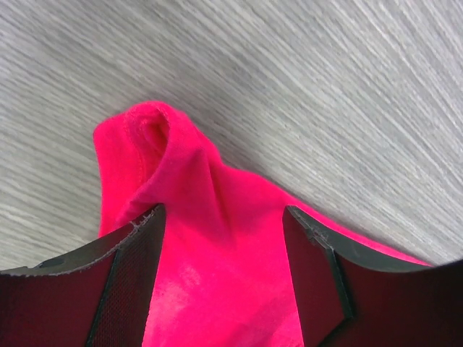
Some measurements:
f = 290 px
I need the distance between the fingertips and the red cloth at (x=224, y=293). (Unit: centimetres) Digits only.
6.4
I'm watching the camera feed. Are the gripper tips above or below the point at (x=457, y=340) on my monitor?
above
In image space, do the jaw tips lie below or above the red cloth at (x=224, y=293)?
above
